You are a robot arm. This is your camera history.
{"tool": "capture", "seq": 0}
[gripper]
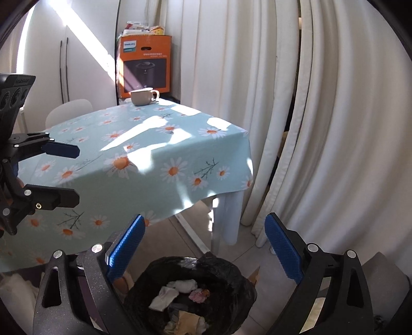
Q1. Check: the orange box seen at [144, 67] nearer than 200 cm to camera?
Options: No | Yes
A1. Yes

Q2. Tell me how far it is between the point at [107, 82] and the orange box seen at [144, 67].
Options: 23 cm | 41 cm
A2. 41 cm

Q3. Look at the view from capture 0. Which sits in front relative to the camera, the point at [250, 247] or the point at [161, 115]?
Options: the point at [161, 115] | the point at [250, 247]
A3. the point at [161, 115]

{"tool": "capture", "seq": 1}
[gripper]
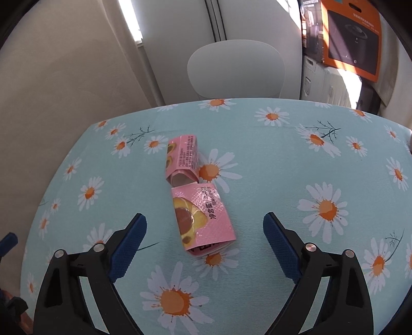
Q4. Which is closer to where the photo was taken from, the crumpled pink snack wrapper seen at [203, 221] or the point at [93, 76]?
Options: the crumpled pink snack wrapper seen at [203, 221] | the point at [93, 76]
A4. the crumpled pink snack wrapper seen at [203, 221]

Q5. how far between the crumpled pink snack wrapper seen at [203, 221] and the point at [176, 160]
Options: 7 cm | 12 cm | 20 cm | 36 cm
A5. 7 cm

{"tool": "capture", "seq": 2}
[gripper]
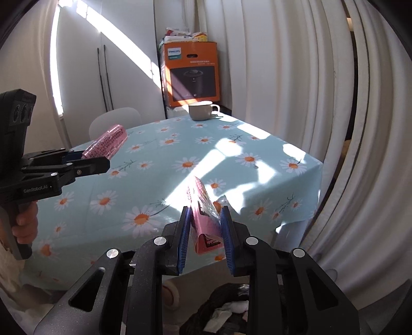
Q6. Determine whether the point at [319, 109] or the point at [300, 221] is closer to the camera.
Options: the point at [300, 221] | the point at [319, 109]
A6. the point at [300, 221]

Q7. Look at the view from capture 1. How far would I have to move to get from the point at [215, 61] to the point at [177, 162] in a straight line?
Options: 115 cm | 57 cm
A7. 57 cm

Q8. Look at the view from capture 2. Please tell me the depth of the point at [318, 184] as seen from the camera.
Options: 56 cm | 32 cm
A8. 32 cm

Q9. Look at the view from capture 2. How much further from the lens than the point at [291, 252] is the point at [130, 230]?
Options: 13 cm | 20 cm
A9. 13 cm

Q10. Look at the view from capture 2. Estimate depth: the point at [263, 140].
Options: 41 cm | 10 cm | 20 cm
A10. 41 cm

